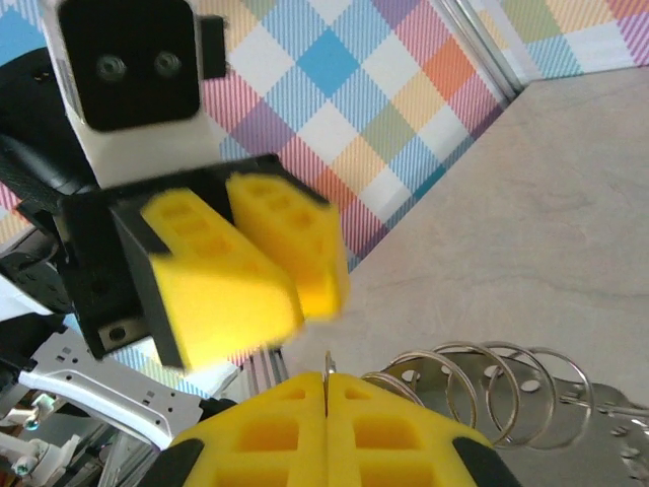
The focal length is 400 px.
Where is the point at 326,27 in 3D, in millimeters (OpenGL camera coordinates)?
(11, 387, -706)

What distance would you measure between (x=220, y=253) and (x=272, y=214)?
0.028m

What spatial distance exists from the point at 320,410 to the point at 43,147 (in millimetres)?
188

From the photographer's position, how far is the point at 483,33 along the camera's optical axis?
0.751m

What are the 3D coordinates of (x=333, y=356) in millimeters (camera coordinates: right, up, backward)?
(21, -178, -635)

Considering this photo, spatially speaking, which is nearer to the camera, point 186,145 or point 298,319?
point 298,319

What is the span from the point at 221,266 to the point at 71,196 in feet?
0.228

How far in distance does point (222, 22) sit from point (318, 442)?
144mm

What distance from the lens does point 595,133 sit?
538mm

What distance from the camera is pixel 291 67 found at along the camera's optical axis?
70.9cm

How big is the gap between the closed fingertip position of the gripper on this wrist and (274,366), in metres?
0.699

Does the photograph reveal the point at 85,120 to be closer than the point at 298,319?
No

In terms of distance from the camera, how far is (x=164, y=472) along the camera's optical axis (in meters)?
0.057

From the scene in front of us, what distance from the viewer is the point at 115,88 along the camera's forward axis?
134 mm

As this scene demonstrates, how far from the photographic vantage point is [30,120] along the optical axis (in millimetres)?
181

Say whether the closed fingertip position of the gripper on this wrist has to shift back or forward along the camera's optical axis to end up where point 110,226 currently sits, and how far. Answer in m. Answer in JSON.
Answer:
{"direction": "forward", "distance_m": 0.047}

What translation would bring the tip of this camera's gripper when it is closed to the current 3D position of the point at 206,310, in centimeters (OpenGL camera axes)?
(-3.0, 1.8, -0.9)

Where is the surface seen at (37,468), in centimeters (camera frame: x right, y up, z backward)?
(-80.8, -63.8, -113.0)

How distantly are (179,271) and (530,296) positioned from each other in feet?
1.442

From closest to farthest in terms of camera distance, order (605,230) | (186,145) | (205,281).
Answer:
(205,281), (186,145), (605,230)

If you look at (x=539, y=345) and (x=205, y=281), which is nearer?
(x=205, y=281)

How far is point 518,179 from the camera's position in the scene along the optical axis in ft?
1.950

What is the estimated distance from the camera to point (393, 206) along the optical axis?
0.834 m

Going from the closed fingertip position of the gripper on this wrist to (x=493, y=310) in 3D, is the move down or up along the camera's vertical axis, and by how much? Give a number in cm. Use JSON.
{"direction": "down", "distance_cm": 4.3}

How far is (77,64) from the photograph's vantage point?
4.95 inches

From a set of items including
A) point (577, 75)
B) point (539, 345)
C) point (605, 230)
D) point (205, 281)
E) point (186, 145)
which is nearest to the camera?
point (205, 281)

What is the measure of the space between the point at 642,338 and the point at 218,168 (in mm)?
377
